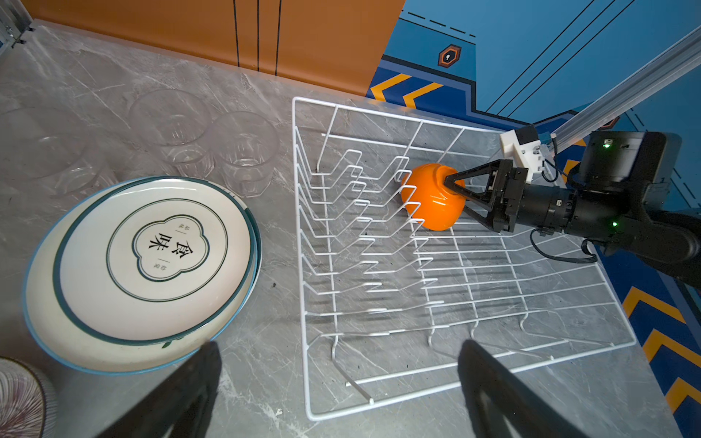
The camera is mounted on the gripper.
<question>Left or right of the claw is the orange bowl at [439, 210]?</question>
<answer>right</answer>
<question>what depth is the orange bowl at
In centimeters, please.</question>
<answer>38.9</answer>
